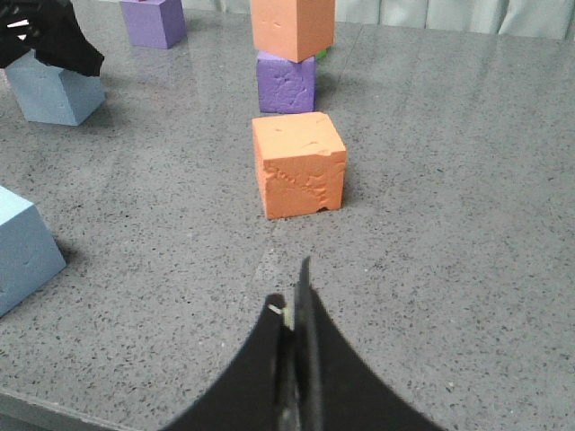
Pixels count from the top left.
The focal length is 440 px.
farther item, the surface at x=34, y=397 vs the surface at x=296, y=324 - the surface at x=34, y=397
Euclidean the surface at x=225, y=34–the surface at x=34, y=397 - 549 millimetres
the surface at x=535, y=369 to the surface at x=107, y=208 dist - 327 millimetres
the surface at x=345, y=55 z distance from camera - 599 millimetres
